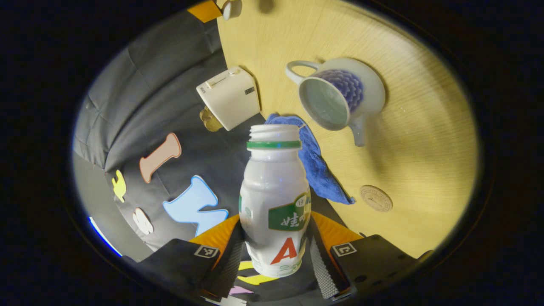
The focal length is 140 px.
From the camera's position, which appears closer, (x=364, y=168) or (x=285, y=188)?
(x=285, y=188)

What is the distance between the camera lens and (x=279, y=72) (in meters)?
0.239

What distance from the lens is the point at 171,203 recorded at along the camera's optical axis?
0.494 m

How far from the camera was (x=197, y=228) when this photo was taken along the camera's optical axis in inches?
18.92

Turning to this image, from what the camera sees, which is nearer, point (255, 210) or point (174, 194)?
point (255, 210)

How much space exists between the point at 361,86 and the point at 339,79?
0.075 feet

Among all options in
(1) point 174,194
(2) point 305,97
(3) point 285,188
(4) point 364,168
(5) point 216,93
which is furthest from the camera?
(1) point 174,194

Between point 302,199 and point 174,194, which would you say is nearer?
point 302,199

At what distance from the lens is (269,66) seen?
0.244 m

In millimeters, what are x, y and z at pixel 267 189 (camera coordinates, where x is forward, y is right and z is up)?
(86, -4, -25)

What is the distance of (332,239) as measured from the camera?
7.6 cm

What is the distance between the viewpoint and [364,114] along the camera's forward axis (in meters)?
0.097

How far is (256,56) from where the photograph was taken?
0.814ft

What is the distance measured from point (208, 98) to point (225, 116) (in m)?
0.108

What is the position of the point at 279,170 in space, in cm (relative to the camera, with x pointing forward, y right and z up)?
(8.9, 0.5, -1.1)

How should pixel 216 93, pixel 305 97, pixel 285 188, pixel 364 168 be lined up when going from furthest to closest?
pixel 216 93, pixel 364 168, pixel 305 97, pixel 285 188

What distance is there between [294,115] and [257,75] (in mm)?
177

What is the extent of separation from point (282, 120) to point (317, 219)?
31.0 centimetres

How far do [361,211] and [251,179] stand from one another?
416 millimetres

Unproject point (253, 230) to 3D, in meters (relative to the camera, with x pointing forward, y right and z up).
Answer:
(0.091, -0.015, -0.067)

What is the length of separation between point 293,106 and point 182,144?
1.780ft

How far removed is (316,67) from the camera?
12.0cm

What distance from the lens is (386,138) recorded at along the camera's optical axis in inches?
5.36
